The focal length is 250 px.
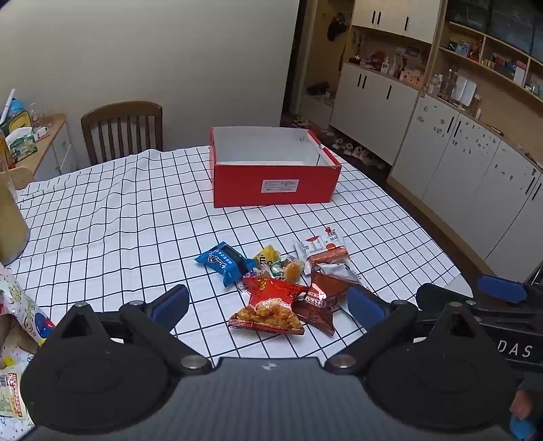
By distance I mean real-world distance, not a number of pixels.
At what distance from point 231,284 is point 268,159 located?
16.68 inches

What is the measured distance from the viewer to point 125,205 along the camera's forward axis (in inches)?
19.87

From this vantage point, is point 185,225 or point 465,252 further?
point 465,252

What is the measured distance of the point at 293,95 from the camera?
3052 mm

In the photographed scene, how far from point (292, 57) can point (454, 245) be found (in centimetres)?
280.6

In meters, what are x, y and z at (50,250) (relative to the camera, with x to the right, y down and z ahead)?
(-0.448, 0.049, 0.377)

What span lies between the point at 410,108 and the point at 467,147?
2.040ft

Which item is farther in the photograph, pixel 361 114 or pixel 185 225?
pixel 361 114

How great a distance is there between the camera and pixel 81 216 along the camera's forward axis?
1.507 ft

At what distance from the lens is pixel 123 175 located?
0.57m

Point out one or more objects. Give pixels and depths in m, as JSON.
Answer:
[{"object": "open red box", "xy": [275, 185], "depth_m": 0.526}, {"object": "dark red Oreo pack", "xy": [318, 301], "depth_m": 0.343}, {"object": "blue packet", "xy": [225, 262], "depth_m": 0.389}, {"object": "white-red sausage pack", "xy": [322, 250], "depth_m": 0.440}, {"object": "wooden chair", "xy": [122, 127], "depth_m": 1.070}]

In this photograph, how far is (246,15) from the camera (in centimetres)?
97.2

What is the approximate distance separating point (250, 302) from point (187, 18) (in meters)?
1.28

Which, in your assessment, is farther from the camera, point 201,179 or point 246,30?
point 246,30

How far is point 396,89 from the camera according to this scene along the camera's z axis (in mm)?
1817

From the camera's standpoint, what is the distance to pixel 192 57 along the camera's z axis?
1029mm

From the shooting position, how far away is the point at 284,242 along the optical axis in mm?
488

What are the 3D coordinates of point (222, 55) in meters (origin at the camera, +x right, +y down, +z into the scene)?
(-0.237, -0.891, 1.092)
